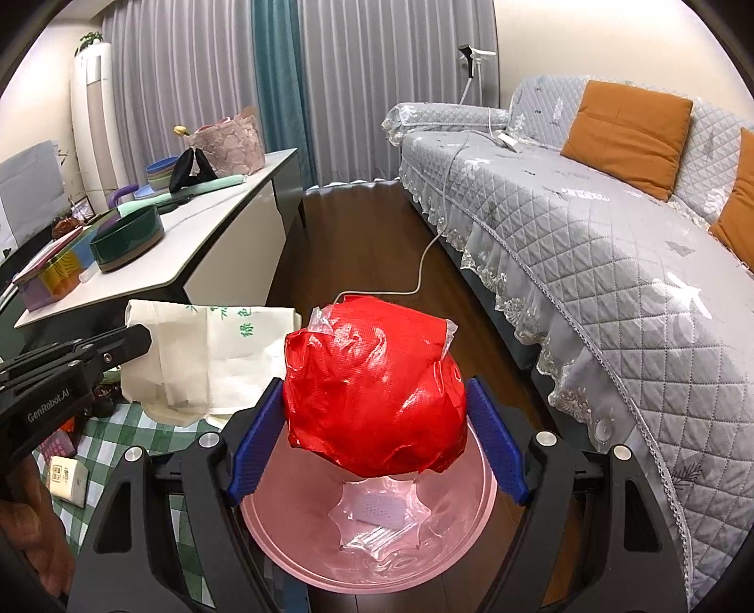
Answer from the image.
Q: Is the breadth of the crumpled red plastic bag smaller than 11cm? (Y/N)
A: Y.
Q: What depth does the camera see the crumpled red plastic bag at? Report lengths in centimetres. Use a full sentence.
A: Relative to the camera, the crumpled red plastic bag sits at a depth of 9.9cm.
